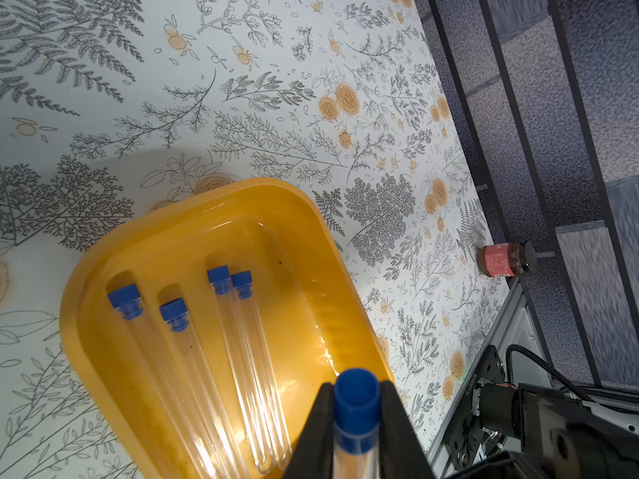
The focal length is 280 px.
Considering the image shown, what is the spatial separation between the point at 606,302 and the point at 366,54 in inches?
24.99

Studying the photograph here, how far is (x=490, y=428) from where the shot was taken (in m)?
0.401

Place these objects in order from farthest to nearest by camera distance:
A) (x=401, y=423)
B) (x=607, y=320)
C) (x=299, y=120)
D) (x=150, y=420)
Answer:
(x=607, y=320), (x=299, y=120), (x=150, y=420), (x=401, y=423)

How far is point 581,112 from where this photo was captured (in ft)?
1.393

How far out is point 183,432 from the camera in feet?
0.704

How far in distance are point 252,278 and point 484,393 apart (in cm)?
40.2

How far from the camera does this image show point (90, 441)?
19.4 cm

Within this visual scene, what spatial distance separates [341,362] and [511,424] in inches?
11.52

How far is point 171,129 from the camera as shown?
0.244 m

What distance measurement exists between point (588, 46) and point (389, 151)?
0.360 m

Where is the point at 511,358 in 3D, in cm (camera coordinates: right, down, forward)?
(36.8, 21.2, 50.2)

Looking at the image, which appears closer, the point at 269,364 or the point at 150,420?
the point at 150,420

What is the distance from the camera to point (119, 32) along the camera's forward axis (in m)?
0.233

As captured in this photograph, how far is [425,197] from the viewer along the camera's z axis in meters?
0.439

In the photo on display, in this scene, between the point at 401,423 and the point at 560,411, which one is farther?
the point at 560,411

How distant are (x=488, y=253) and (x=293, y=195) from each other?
42.8cm

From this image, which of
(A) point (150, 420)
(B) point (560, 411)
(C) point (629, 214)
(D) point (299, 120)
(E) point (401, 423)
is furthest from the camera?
(C) point (629, 214)

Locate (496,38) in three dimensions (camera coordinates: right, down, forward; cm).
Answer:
(32.6, -34.7, 47.5)

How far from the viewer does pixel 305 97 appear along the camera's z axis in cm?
32.7

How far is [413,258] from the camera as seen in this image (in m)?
0.399

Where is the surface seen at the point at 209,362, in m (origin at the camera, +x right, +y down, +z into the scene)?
(-0.084, 0.089, 0.233)

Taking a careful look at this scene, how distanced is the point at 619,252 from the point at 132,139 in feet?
2.403

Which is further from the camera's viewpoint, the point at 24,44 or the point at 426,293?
the point at 426,293
